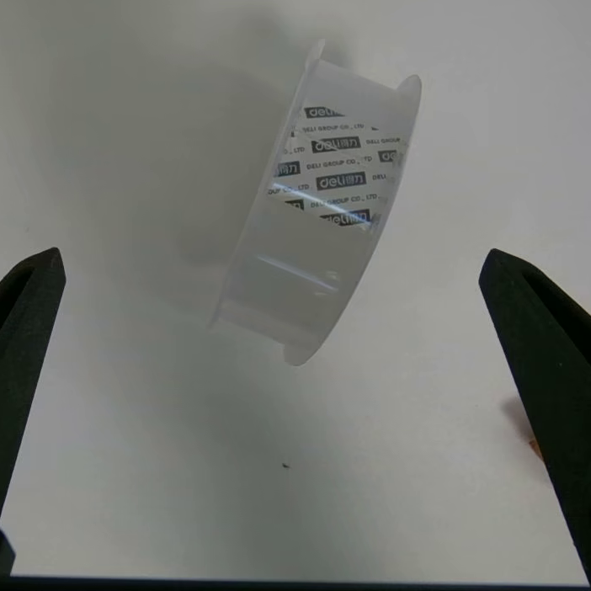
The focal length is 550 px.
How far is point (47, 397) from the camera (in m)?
0.257
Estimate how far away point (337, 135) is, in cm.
14.8
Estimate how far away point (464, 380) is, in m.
0.252
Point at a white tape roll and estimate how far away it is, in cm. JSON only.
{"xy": [320, 207], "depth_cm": 14.8}
